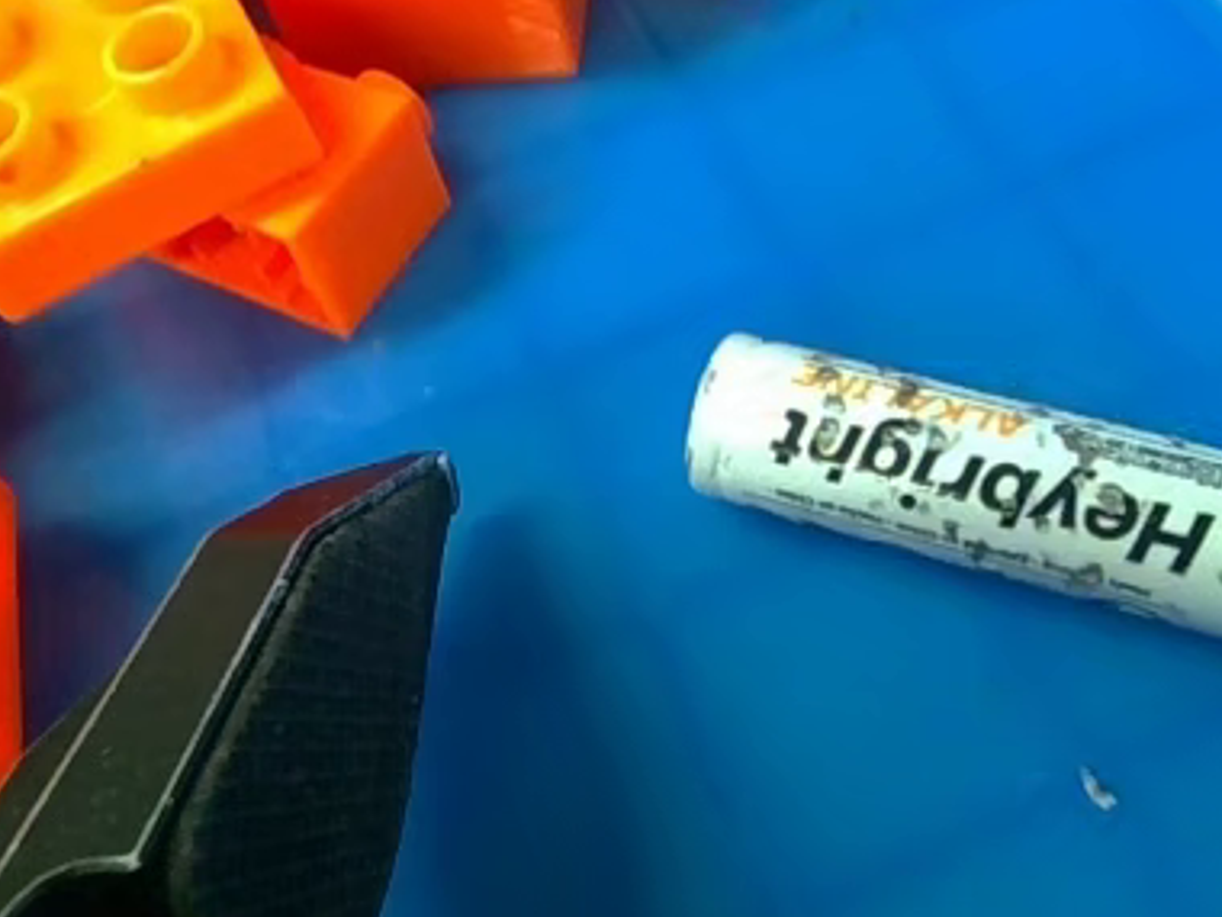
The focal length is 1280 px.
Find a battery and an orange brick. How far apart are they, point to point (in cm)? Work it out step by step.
Battery: pixel (1197, 538), depth: about 9.3 cm
Orange brick: pixel (88, 91), depth: about 11.0 cm
Offset across the image: about 9.7 cm
Depth offset = 11.0 - 9.3 = 1.7 cm
Total distance = sqrt(offset across the image^2 + depth offset^2) = sqrt(9.7^2 + 1.7^2) = 9.8 cm
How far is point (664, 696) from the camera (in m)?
0.100
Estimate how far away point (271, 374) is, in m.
0.119
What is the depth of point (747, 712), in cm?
9.9
